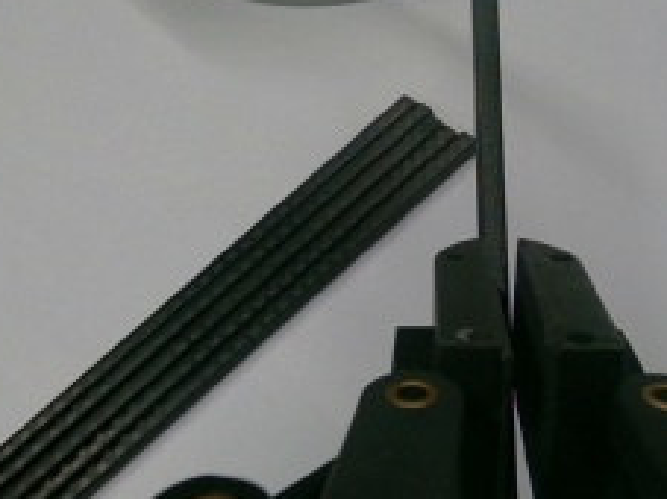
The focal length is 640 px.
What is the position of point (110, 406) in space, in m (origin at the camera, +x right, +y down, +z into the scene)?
(-0.057, 0.041, 0.177)

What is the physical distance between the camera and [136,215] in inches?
8.42

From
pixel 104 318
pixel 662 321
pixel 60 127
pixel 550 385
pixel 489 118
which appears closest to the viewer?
pixel 550 385

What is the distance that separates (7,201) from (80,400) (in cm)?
8.4

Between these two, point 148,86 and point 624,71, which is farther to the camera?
point 148,86

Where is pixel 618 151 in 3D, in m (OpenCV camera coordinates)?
(0.088, -0.031, 0.187)

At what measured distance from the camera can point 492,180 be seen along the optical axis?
0.107m

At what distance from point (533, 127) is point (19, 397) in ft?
0.552

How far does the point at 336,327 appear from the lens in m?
0.178

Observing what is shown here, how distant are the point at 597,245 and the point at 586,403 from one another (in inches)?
4.51

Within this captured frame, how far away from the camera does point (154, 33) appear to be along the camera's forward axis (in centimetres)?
26.2

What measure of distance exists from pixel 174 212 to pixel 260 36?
82mm

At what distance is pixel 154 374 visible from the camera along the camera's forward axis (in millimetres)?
179

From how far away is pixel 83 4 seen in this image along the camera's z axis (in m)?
0.281

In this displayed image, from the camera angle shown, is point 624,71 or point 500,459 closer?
point 500,459

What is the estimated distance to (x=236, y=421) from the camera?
171 millimetres

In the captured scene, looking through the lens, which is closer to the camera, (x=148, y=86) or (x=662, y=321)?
(x=662, y=321)

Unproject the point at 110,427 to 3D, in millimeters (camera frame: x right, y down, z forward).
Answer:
(-56, 45, 174)

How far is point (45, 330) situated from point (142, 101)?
89mm

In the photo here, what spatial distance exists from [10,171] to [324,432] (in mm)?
148

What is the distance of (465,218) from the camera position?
0.186m

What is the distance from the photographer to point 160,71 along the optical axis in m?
0.249

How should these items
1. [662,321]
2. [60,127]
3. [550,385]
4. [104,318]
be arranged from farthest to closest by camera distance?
[60,127]
[104,318]
[662,321]
[550,385]
